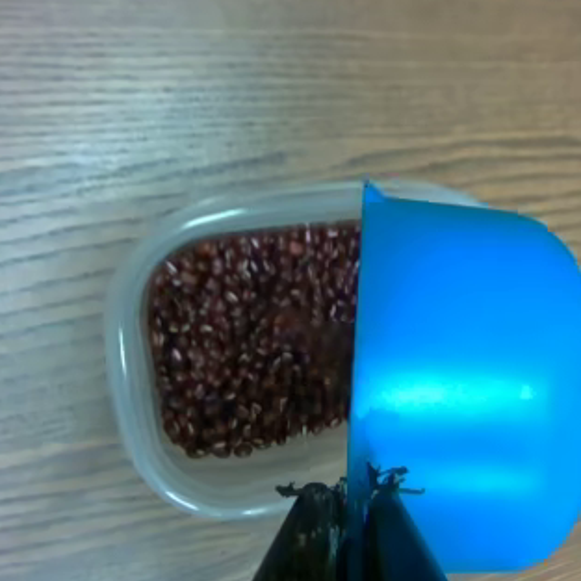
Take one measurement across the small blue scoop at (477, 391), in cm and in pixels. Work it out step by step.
True size ≈ 7.0 cm
Opposite edges: (468, 570), (487, 208)
Size in pixels = √((487 - 468)² + (570 - 208)²) = 362 px
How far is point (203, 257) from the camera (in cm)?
22.9
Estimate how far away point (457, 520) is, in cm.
10.4
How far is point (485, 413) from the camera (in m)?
0.101
